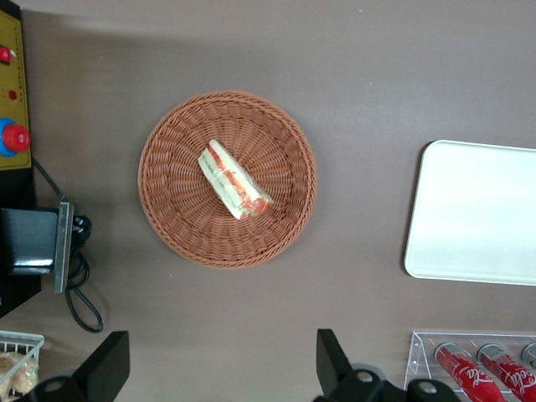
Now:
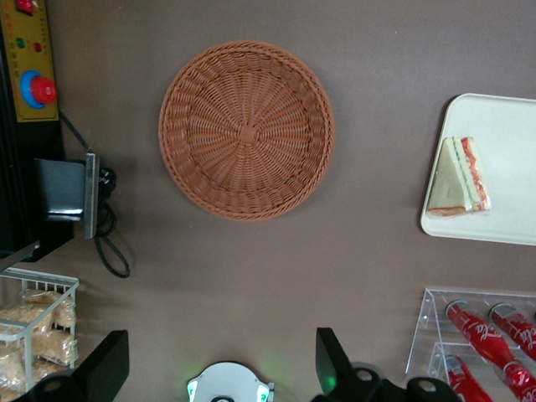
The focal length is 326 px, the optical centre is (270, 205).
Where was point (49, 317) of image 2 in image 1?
[7, 383]
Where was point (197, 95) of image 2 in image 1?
[178, 142]
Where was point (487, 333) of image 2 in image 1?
[478, 379]
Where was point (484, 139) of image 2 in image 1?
[459, 182]
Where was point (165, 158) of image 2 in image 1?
[144, 206]
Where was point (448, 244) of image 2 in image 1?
[432, 286]
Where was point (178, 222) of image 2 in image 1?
[157, 270]
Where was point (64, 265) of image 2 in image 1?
[29, 322]
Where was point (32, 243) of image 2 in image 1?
out of view
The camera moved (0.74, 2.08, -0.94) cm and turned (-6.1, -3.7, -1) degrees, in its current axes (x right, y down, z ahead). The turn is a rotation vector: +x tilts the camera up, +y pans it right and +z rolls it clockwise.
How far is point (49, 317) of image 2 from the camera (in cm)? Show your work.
In image 1: (7, 383)
Lens distortion: small
Corrected for the turn = (7, 383) rotated by (6.1, 3.7, 1) degrees = (49, 329)
Parallax in y = 329 - 317 = 12 px
Pixels from centre = 329 - 205 = 124 px
Depth = (focal length · move down - pixels from centre · move ahead) / parallax = (326 · 2.08 - 124 · (-0.94)) / 12 = (678.08 - (-116.56)) / 12 = 794.64 / 12 = 66.2 cm
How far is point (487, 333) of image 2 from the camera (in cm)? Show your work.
In image 1: (478, 379)
Lens distortion: small
Corrected for the turn = (478, 379) rotated by (6.1, 3.7, 1) degrees = (494, 347)
Parallax in y = 347 - 333 = 14 px
Pixels from centre = 347 - 205 = 142 px
Depth = (focal length · move down - pixels from centre · move ahead) / parallax = (326 · 2.08 - 142 · (-0.94)) / 14 = (678.08 - (-133.48)) / 14 = 811.56 / 14 = 58.0 cm
